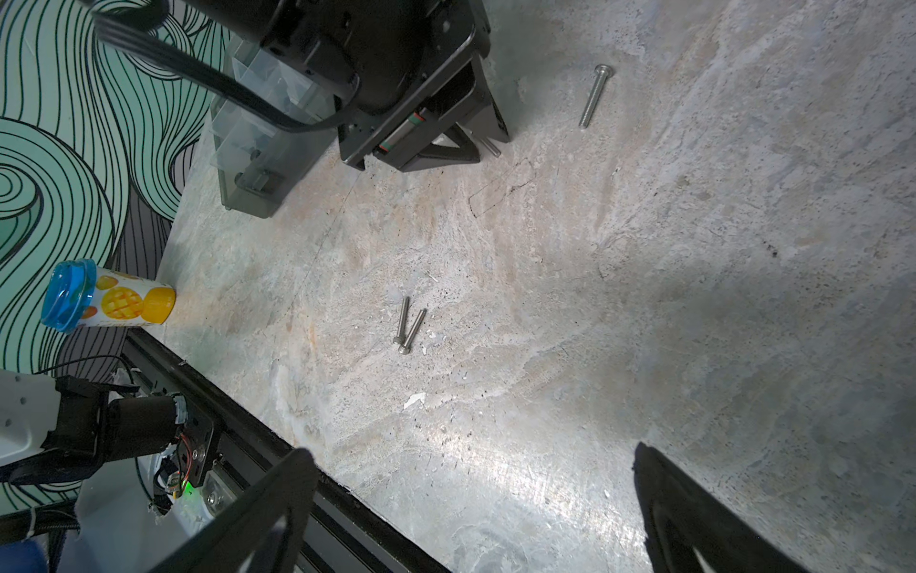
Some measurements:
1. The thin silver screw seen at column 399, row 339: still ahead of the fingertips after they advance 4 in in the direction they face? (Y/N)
Y
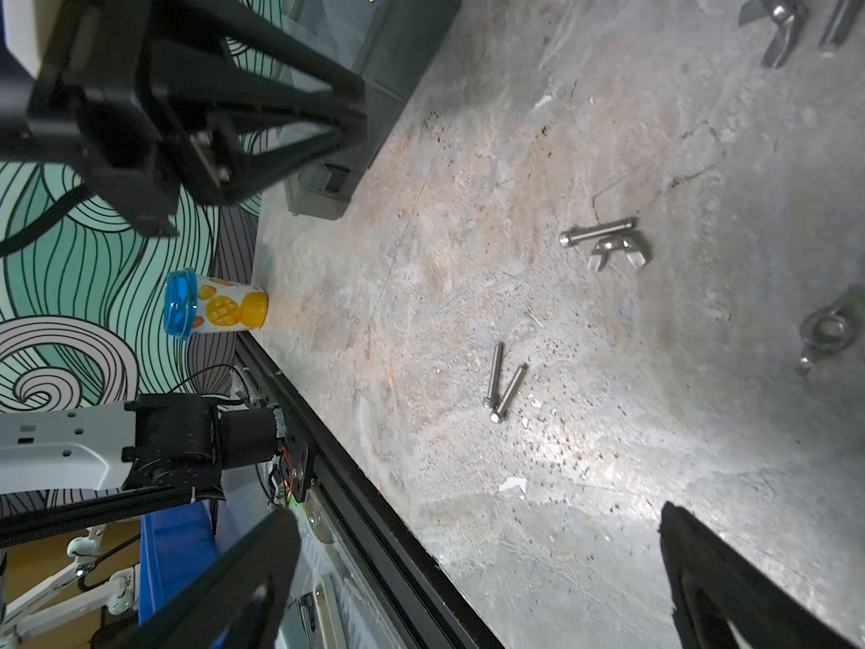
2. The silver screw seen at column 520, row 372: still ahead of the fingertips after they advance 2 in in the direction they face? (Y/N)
Y
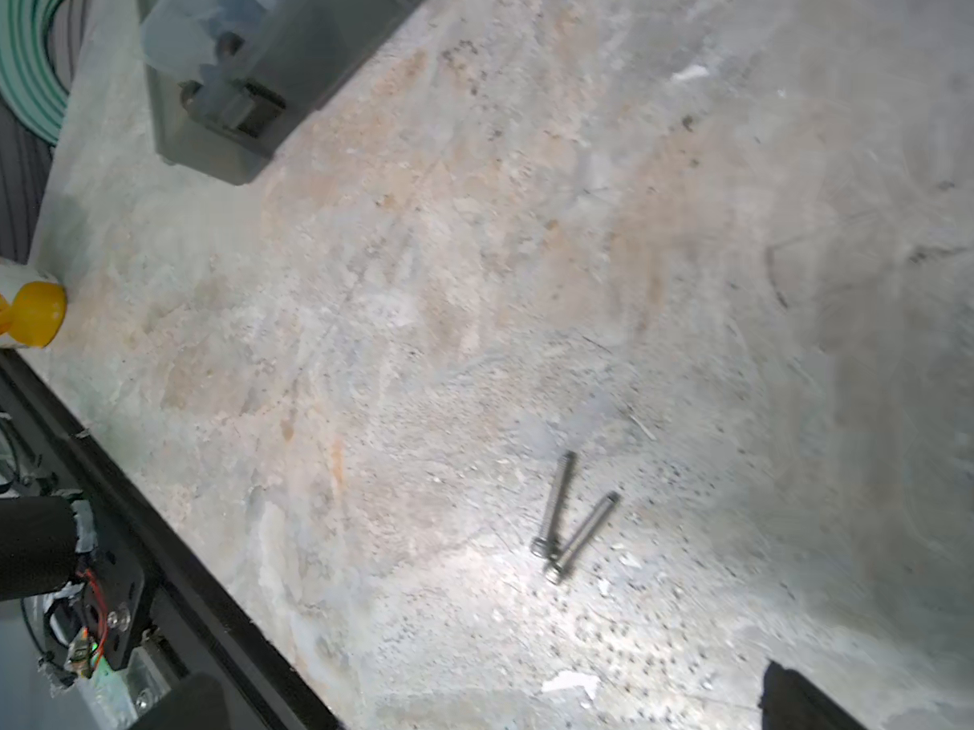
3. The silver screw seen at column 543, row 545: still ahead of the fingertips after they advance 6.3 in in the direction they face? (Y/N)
N
